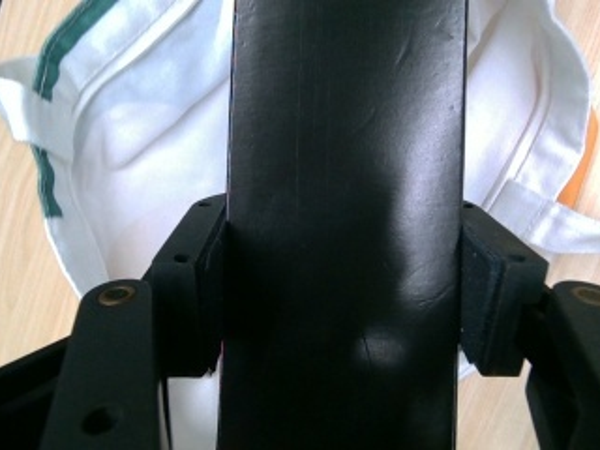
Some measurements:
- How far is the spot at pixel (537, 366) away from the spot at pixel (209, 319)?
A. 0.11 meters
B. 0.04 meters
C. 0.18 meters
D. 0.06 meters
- D
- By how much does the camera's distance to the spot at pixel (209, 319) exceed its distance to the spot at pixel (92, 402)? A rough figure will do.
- 0.03 meters
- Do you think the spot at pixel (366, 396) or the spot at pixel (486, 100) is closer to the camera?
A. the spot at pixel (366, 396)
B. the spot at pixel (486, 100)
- A
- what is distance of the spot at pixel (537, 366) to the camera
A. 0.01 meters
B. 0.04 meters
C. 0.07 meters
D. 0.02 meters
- C
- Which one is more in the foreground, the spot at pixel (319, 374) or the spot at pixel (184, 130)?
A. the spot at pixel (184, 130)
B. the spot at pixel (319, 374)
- B
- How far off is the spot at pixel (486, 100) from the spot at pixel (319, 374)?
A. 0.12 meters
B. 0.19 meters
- B
